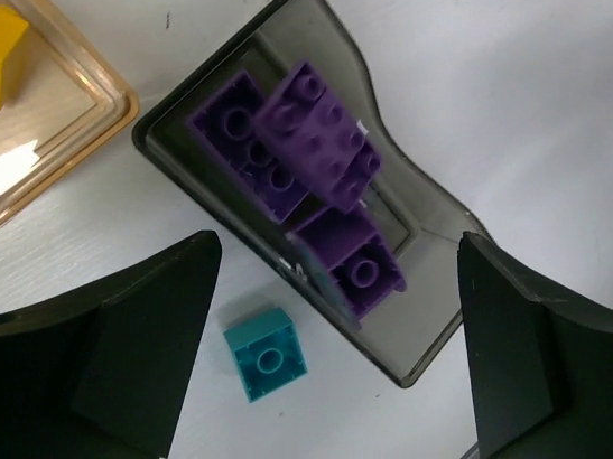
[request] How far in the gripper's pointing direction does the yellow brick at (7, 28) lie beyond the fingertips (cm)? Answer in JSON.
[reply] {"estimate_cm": 5}
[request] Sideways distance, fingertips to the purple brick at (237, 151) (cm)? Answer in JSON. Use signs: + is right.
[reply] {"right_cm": -4}
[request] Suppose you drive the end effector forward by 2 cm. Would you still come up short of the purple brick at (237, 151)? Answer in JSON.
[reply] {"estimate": true}
